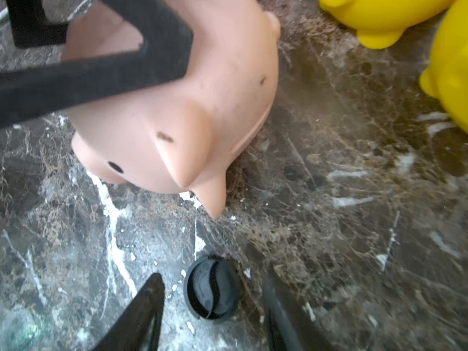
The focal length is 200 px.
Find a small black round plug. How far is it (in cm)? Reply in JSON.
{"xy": [211, 293], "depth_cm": 13.2}
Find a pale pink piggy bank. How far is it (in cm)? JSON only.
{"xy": [174, 112], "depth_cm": 7.3}
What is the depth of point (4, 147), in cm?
21.9
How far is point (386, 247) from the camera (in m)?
0.120
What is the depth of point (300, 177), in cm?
14.2
